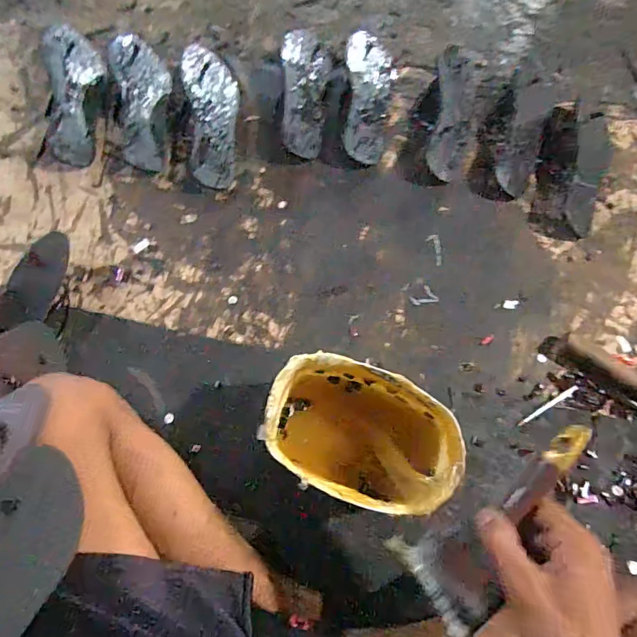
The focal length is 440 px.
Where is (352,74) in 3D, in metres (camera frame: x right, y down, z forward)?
(0.054, -0.388, 0.705)

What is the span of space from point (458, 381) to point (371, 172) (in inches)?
13.51

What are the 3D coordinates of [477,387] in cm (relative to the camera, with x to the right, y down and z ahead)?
(21.2, 9.1, 59.1)

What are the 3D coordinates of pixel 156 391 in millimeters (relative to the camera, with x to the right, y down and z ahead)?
(-211, 95, 577)

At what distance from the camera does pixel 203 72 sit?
70.6cm

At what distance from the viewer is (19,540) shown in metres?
0.381

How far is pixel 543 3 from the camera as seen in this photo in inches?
32.20

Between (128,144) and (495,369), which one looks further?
(128,144)

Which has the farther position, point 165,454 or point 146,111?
point 146,111

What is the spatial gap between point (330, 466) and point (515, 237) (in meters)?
0.422

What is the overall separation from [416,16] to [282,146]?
1.210 ft

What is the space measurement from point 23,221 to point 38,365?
0.268m

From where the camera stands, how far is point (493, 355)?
604 mm

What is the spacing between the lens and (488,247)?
2.123 feet

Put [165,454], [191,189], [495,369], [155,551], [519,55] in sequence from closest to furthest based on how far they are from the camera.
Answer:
1. [155,551]
2. [165,454]
3. [495,369]
4. [191,189]
5. [519,55]

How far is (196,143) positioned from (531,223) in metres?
0.526

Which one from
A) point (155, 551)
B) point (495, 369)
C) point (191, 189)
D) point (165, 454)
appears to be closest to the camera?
point (155, 551)

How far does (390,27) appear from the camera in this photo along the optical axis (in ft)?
2.583

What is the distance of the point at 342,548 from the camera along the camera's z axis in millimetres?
476

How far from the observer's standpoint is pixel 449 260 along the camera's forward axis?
0.644 metres

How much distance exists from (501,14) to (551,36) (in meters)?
0.099

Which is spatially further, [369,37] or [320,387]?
[369,37]

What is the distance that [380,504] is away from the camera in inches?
17.10
